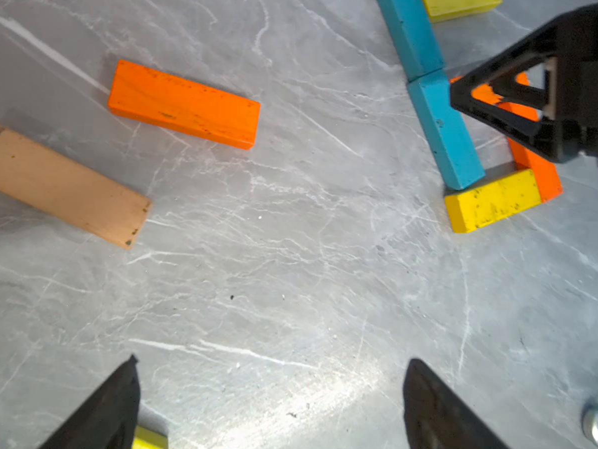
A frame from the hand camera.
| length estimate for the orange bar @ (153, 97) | 88 mm. |
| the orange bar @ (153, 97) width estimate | 31 mm. |
